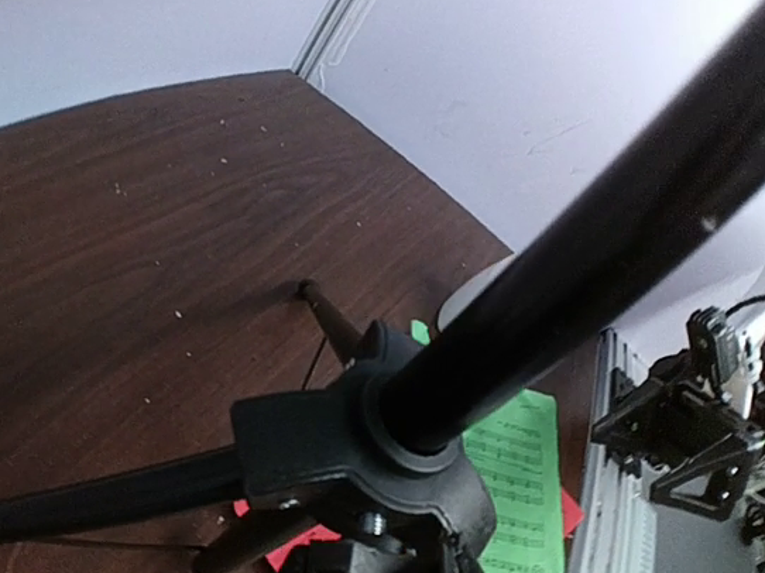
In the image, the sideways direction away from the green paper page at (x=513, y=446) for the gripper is left.
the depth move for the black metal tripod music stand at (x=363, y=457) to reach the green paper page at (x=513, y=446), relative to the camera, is farther
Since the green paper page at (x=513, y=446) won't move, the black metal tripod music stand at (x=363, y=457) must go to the right in the image to meet it.
